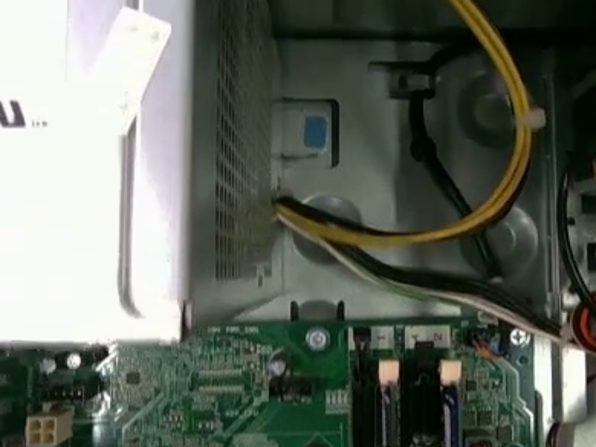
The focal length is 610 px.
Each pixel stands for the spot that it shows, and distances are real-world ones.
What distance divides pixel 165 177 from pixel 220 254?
0.026 meters

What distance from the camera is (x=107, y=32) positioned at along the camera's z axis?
81mm

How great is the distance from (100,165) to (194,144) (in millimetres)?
12

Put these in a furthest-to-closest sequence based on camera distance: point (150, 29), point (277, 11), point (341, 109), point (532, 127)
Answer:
point (341, 109) → point (277, 11) → point (532, 127) → point (150, 29)

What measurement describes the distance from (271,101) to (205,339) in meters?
0.086

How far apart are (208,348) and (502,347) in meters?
0.105

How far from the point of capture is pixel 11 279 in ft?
0.261

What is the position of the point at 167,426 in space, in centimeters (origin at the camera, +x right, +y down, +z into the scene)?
(-4.5, 7.1, 21.7)

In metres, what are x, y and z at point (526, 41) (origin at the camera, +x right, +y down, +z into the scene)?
(0.088, -0.070, 0.226)

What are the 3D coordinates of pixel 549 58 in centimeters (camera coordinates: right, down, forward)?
(9.7, -6.4, 22.6)

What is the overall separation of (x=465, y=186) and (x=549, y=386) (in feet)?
0.271

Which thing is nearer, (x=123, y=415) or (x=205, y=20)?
(x=205, y=20)

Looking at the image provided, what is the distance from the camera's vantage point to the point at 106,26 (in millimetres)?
81

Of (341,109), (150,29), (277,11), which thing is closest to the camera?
(150,29)

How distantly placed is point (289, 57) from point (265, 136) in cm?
7.4

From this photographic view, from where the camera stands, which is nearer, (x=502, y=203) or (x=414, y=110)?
(x=502, y=203)

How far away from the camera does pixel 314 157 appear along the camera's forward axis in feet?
0.765

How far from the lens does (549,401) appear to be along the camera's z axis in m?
0.218

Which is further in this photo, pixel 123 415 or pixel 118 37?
pixel 123 415

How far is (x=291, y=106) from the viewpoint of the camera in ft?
0.775

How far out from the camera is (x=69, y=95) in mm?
81

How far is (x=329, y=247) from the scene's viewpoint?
20.8 centimetres

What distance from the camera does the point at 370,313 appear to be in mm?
225
